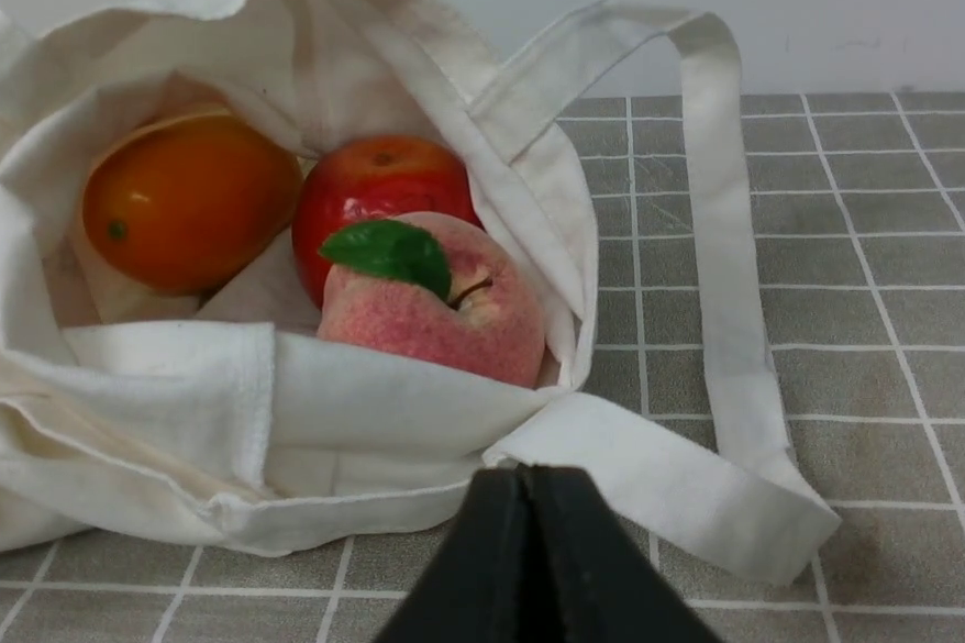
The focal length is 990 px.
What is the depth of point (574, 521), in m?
0.099
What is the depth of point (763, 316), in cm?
37.9
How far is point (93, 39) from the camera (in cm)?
29.1
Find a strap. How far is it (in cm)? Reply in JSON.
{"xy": [652, 485], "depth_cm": 23.8}
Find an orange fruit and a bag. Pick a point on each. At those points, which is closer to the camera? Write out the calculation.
Orange fruit: pixel (189, 200), depth ≈ 32.7 cm
Bag: pixel (212, 408), depth ≈ 24.7 cm
Comparison: 24.7 < 32.7
Answer: bag
